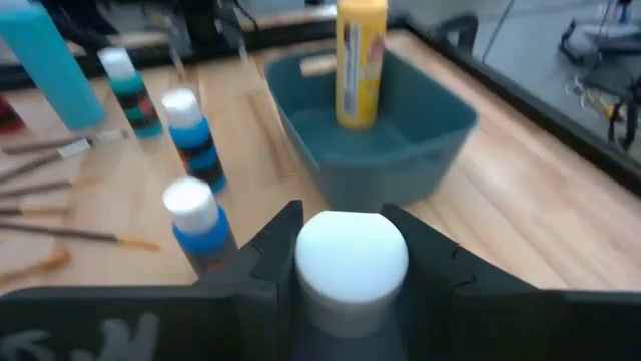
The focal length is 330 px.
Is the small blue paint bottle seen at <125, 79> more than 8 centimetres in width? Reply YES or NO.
NO
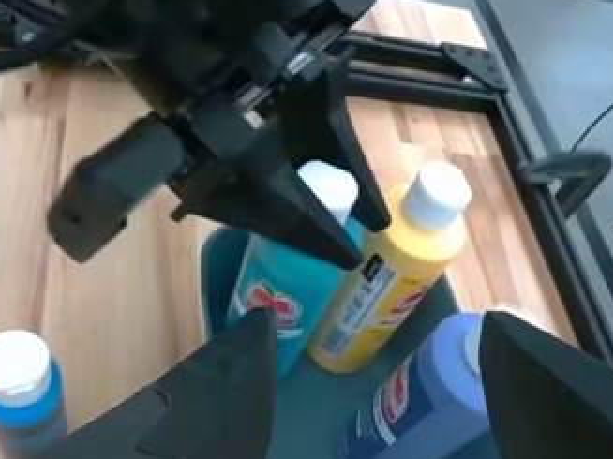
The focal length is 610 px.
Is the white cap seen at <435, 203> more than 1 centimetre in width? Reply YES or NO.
YES
